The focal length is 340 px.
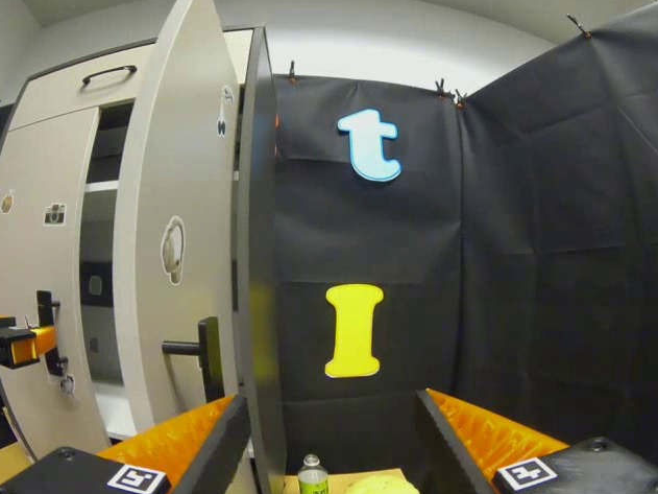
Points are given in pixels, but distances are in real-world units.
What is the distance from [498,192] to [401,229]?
293 mm

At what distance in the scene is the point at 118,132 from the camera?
1.579 feet

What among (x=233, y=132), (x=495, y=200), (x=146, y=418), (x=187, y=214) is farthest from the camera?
(x=495, y=200)

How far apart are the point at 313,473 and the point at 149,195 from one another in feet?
2.101

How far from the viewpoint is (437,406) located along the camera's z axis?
12.2 centimetres

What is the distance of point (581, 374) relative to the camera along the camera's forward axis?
1.715 ft

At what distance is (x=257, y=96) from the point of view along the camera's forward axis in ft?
1.416

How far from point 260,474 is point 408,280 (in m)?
0.657

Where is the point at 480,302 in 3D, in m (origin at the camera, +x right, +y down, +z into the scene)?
(0.413, 0.171, 0.838)

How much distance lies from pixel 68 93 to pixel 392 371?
1.024 metres

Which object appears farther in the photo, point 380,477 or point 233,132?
point 380,477

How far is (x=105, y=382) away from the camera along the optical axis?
544 mm

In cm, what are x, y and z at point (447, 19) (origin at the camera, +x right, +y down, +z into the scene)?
(67.3, -145.7, 138.6)

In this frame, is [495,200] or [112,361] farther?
[495,200]

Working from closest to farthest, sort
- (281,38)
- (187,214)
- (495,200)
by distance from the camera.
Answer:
1. (187,214)
2. (495,200)
3. (281,38)

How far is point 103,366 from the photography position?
1.924 feet

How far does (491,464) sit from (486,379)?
86.1 centimetres

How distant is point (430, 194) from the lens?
90.8 cm

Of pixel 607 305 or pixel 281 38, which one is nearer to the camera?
pixel 607 305

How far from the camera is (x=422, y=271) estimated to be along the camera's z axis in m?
0.887

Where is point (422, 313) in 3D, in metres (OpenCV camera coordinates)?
(0.258, 0.208, 0.877)

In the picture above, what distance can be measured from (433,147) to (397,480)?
38.90 inches

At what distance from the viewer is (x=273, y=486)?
39.1 centimetres
